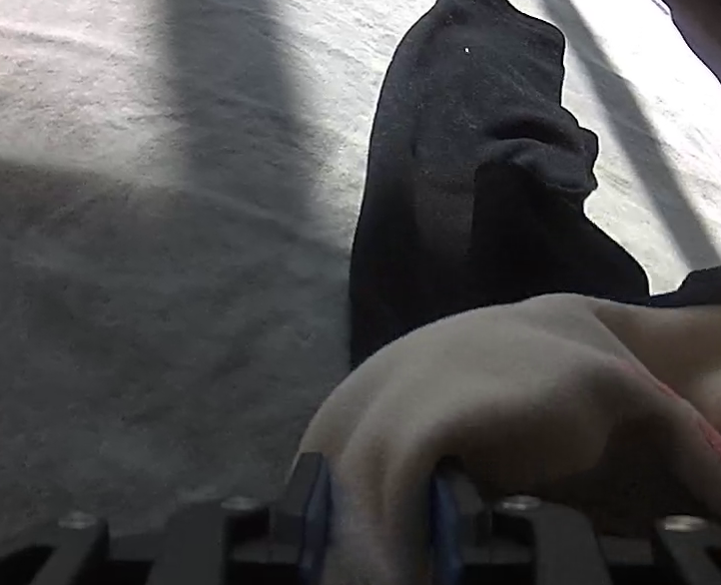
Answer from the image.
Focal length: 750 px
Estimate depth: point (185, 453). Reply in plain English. Seen from the camera, point (185, 453) lies at a depth of 0.179 m.
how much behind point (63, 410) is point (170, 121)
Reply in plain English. With point (63, 410) set to zero depth, point (170, 121) sits at 0.075 m.
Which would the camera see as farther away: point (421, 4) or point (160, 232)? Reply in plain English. Comparing how far point (421, 4) and point (160, 232) are from the camera, the farther is point (421, 4).
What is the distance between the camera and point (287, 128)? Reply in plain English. The distance between the camera and point (287, 128) comes out to 0.273 m.
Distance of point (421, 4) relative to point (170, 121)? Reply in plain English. As the crow flies, point (170, 121) to point (421, 4) is 0.220 m.
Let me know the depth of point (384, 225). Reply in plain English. In camera coordinates, point (384, 225) has a depth of 0.261 m.
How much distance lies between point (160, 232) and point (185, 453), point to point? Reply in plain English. distance from point (160, 232) to point (185, 453) is roughly 0.069 m
